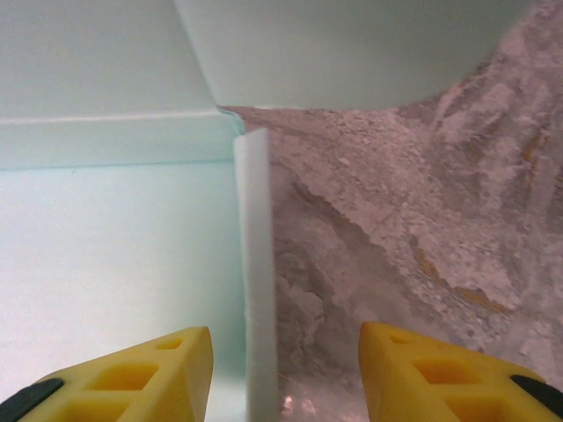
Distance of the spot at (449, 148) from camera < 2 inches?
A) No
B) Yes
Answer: A) No
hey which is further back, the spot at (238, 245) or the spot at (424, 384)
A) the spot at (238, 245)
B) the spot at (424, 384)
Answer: A) the spot at (238, 245)
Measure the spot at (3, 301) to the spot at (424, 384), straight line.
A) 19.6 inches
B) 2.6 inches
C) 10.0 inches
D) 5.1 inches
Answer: D) 5.1 inches
